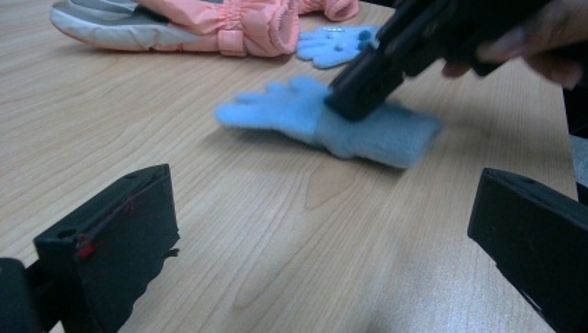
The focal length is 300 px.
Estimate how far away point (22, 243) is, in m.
0.13
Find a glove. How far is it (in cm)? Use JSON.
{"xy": [390, 138], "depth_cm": 16.9}
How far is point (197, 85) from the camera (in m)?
0.24
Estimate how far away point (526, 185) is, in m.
0.07
